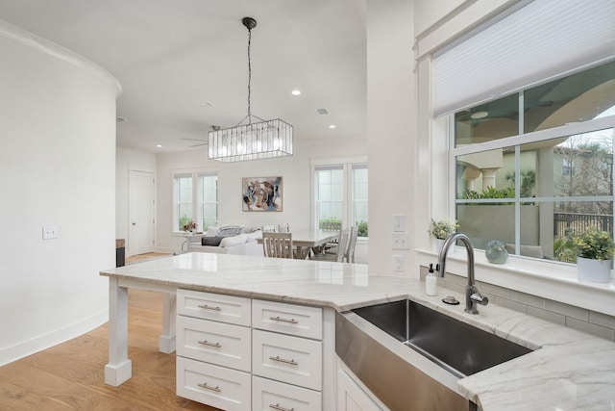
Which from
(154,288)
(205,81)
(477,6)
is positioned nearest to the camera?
(477,6)

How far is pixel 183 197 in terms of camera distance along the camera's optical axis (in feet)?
26.8

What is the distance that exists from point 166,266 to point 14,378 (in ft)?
4.85

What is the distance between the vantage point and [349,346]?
124cm

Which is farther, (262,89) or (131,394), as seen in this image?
(262,89)

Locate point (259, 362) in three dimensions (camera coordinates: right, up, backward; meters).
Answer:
(-0.26, -0.87, -1.56)

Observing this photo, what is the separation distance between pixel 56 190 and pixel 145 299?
6.30 feet

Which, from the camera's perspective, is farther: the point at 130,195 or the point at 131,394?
the point at 130,195

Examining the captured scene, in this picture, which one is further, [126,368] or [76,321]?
[76,321]

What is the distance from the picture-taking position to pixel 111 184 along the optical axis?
3.49 m

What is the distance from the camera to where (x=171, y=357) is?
251cm

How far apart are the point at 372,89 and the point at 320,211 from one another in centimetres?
479

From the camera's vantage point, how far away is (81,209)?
3.05 m

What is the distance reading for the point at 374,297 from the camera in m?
1.43

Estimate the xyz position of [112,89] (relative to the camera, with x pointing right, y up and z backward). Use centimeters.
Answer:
(-241, 144, -347)

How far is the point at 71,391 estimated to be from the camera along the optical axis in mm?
2047

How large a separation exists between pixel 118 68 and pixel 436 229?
374 cm

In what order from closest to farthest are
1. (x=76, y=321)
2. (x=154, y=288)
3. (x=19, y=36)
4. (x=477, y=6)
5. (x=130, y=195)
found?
1. (x=477, y=6)
2. (x=154, y=288)
3. (x=19, y=36)
4. (x=76, y=321)
5. (x=130, y=195)

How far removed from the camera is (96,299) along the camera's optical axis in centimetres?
323

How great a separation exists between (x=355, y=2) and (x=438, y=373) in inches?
97.7

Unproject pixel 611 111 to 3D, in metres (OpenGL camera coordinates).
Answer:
(1.13, 0.35, -1.04)

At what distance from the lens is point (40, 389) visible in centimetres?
207

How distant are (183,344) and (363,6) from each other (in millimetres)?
2750
